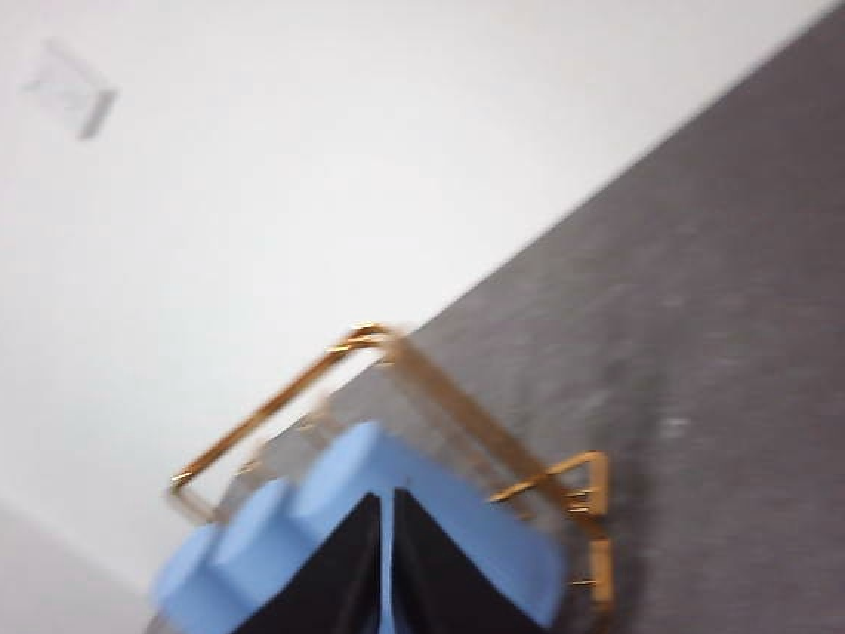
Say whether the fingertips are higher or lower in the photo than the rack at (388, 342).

Lower.

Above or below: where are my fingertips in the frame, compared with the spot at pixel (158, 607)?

Above.

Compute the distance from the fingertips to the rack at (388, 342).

20.8 cm.

